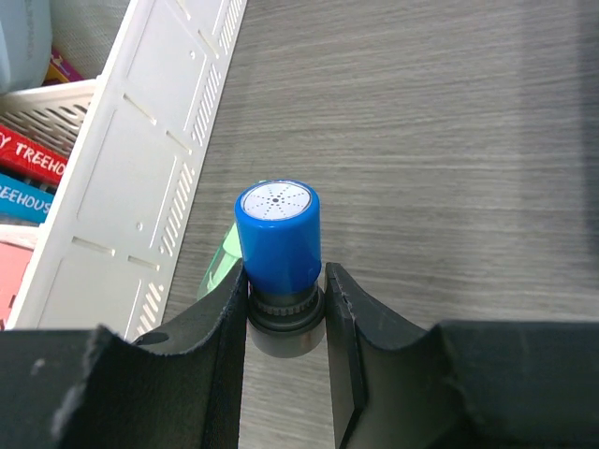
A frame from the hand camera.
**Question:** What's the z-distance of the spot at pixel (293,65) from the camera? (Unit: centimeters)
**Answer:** The camera is 26.8 centimeters from the spot at pixel (293,65).

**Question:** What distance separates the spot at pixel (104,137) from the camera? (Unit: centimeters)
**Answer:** 18.4 centimeters.

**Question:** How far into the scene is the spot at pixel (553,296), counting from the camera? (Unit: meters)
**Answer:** 0.167 meters from the camera.

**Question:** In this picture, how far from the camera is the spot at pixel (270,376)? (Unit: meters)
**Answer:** 0.197 meters from the camera.

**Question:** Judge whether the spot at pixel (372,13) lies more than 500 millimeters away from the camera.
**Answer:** no

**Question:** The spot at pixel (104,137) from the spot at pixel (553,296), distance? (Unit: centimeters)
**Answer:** approx 22.9 centimeters

